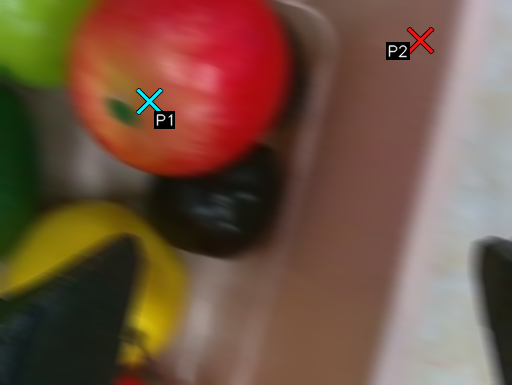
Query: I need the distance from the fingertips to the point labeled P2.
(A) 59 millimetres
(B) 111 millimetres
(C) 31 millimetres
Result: (B)
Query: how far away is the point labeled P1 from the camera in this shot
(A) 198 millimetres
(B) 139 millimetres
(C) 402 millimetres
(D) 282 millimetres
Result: (A)
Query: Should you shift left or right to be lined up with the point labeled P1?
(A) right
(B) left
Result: (B)
